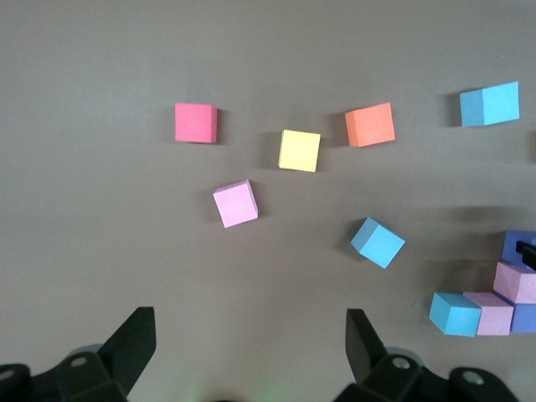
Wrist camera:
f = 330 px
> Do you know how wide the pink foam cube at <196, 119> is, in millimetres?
66 millimetres
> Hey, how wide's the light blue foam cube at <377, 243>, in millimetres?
79 millimetres
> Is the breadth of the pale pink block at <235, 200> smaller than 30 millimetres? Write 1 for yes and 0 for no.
0
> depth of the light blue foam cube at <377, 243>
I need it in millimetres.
574 millimetres
